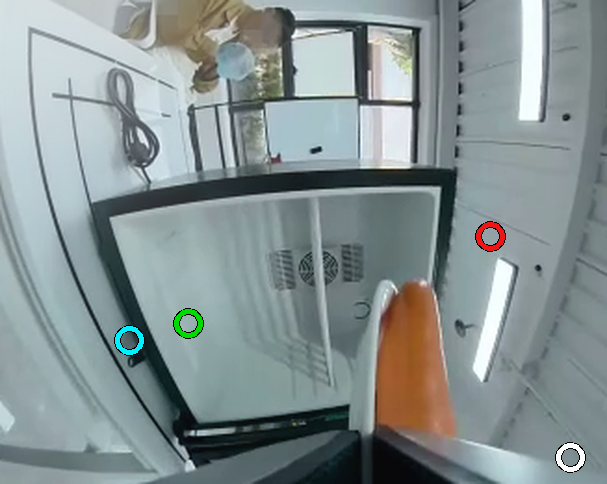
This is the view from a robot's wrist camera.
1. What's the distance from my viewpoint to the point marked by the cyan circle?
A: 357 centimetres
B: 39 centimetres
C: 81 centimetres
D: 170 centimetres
B
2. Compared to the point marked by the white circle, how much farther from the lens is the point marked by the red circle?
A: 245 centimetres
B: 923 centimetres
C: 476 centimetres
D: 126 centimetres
D
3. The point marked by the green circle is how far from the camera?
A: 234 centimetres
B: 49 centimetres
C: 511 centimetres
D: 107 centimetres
B
